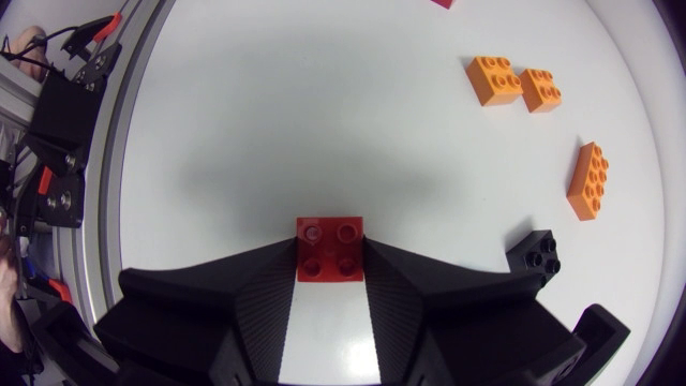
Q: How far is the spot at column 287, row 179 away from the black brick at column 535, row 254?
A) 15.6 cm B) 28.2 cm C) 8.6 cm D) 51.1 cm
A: A
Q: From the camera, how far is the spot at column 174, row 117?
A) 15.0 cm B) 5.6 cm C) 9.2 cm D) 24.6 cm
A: A
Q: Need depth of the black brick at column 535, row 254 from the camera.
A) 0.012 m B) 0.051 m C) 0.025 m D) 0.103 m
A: D
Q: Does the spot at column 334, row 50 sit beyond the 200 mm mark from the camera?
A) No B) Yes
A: A
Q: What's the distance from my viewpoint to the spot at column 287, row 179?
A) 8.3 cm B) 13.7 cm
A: B
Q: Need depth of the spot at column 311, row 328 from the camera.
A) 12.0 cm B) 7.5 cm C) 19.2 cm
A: A
